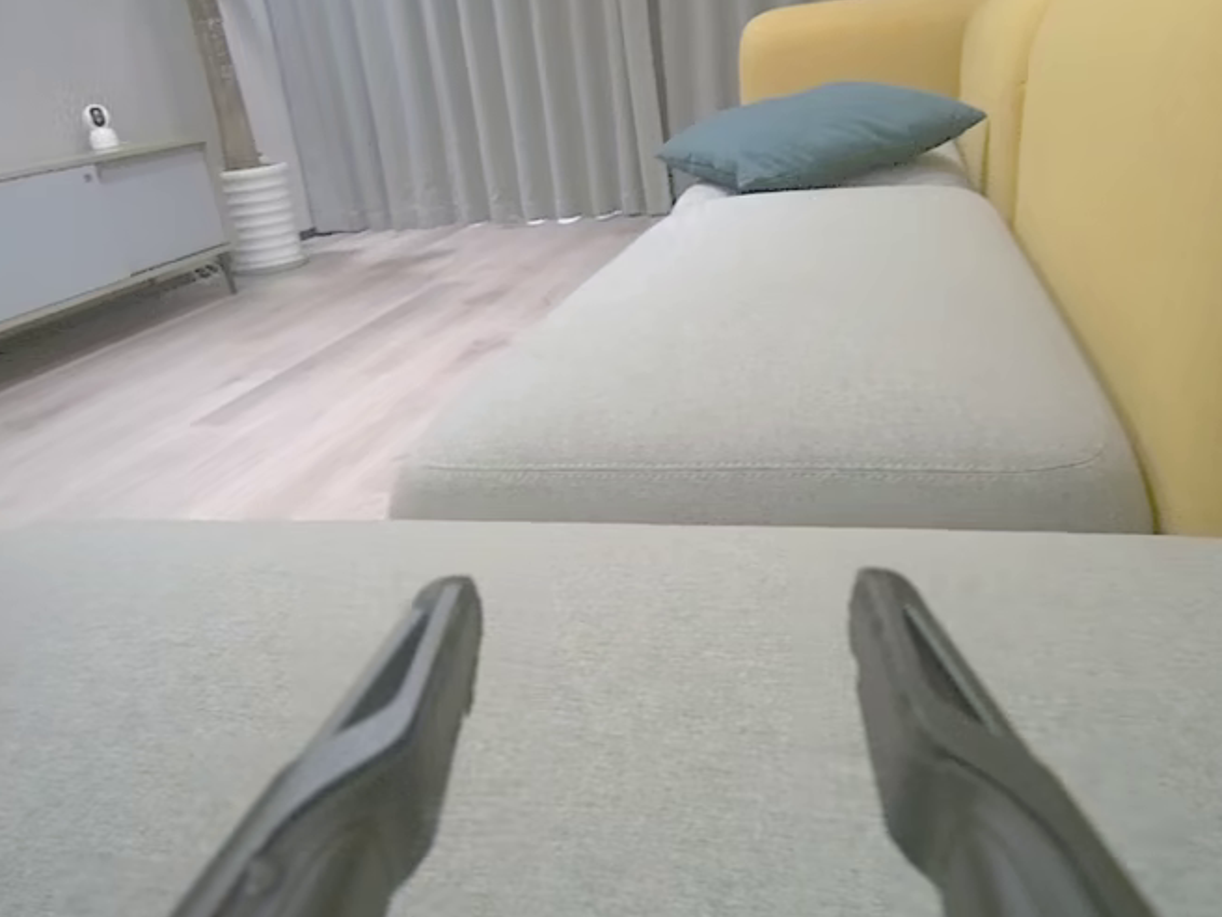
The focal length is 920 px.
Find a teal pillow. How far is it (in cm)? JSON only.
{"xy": [803, 140], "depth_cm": 161.7}
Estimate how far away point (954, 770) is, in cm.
8.1
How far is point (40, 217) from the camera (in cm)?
237.5
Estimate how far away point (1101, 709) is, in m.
0.31
